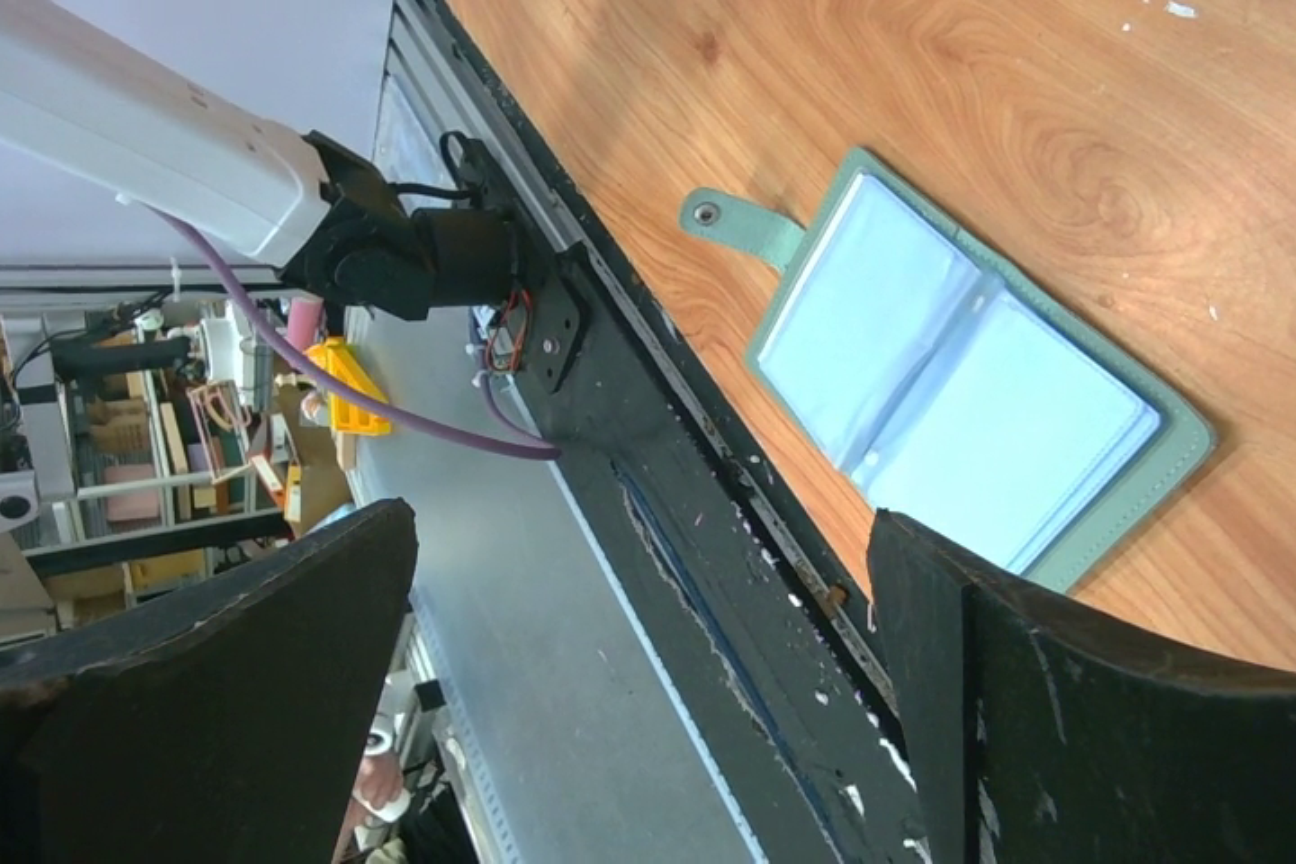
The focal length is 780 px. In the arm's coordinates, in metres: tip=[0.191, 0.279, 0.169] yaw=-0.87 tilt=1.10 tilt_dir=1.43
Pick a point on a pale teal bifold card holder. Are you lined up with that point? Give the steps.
Pale teal bifold card holder: at (1003, 431)
Spot straight below the gripper: (1039, 440)
Error right in the image: about -0.013 m
Error up in the image: about 0.002 m
Image right, in the arm's axes = (cos(yaw), sin(yaw)) = (cos(-0.87), sin(-0.87)) = (0.645, -0.764)
Image up, in the arm's axes = (-sin(yaw), cos(yaw)) = (0.764, 0.645)
Move = error right * image right + error up * image up = -0.013 * (0.645, -0.764) + 0.002 * (0.764, 0.645) = (-0.007, 0.011) m
Target = tip + move = (0.191, 0.279) + (-0.007, 0.011) = (0.184, 0.290) m
Distance to move = sqrt((-0.007)^2 + 0.011^2) = 0.013 m
Lined up (within 0.02 m)? 0.013 < 0.02, so yes
